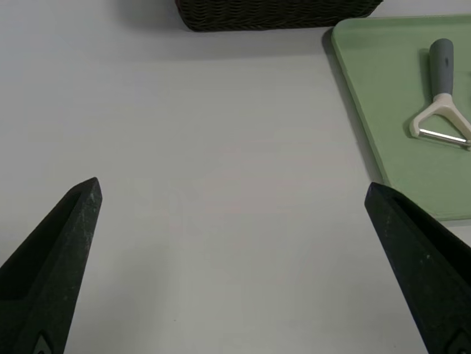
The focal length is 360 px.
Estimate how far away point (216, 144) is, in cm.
35.0
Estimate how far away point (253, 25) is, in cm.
42.4
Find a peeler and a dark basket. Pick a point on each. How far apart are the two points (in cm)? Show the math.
Peeler: pixel (442, 107), depth ≈ 36.4 cm
Dark basket: pixel (280, 17), depth ≈ 41.8 cm
Offset in the image plane ≈ 19.6 cm
Depth offset = 41.8 - 36.4 = 5.4 cm
Distance = √(offset in the image plane² + depth offset²) = √(19.6² + 5.4²) = 20.3 cm
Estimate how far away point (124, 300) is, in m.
0.279
